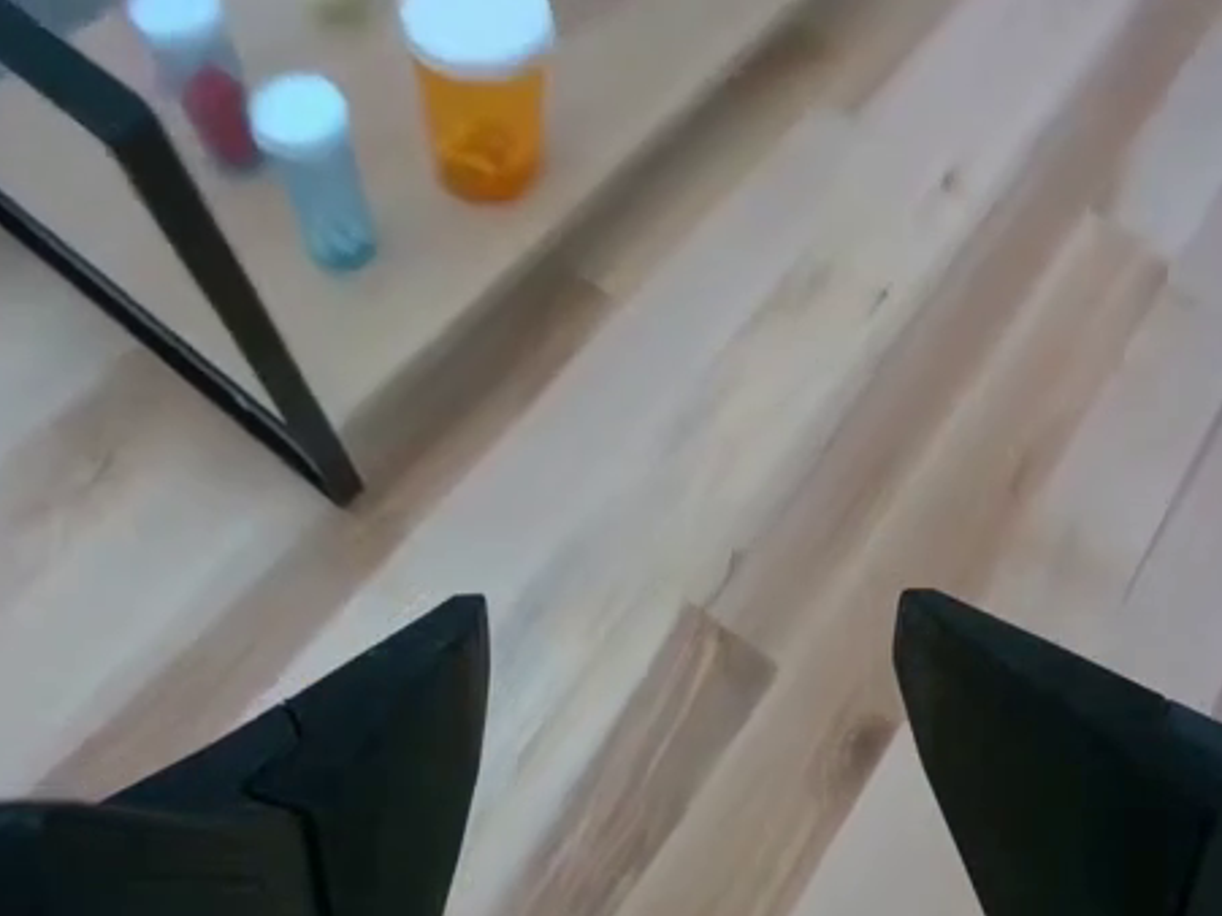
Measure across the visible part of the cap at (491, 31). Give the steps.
Real span ~ 4.4 cm
Opposite edges: (405, 31), (554, 31)
Span in pixels = 554 - 405 = 149 px
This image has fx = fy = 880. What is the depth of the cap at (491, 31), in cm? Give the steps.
Depth = focal length * real span / span in pixels = 880 * 4.4 / 149 = 26.0 cm
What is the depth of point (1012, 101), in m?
0.420
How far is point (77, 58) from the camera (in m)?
0.154
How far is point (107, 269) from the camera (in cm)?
29.5
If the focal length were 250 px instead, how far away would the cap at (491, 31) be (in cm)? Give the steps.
Depth = focal length * real span / span in pixels = 250 * 4.4 / 149 = 7.4 cm
